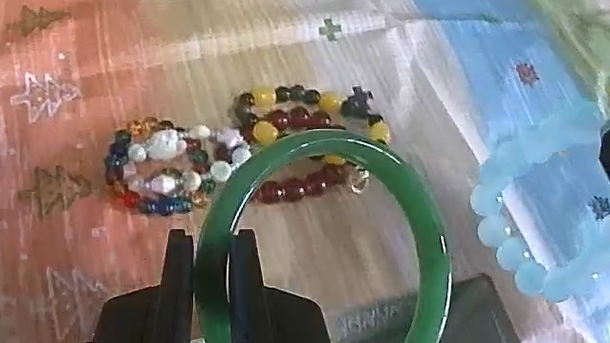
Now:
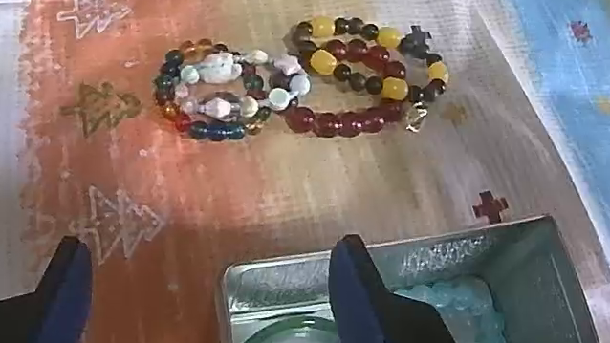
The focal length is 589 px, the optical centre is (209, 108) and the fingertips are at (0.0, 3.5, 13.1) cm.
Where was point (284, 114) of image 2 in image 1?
[227, 185]
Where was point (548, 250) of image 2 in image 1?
[487, 303]
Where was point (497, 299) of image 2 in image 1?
out of view
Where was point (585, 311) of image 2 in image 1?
out of view
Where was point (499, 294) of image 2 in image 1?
out of view
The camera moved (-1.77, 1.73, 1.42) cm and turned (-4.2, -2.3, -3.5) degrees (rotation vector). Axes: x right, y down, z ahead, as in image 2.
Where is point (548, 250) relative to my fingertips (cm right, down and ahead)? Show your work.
In image 1: (487, 303)
Lens distortion: too large to triangulate
Depth ≈ 20.7 cm
Right of the camera ≈ 13.8 cm
Down from the camera ≈ 5.8 cm
Offset = (right, down, depth) − fingertips = (13.8, 5.8, 20.7) − (0.0, 3.5, 13.1) = (13.8, 2.3, 7.6) cm
Between the fingers? no
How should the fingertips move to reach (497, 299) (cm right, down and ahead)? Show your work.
In image 1: out of view, so can't triangulate
Depth ≈ 23.8 cm
Right of the camera ≈ 13.3 cm
Down from the camera ≈ 8.8 cm
Offset = (right, down, depth) − fingertips = (13.3, 8.8, 23.8) − (0.0, 3.5, 13.1) = (13.3, 5.3, 10.7) cm
Between the fingers? no
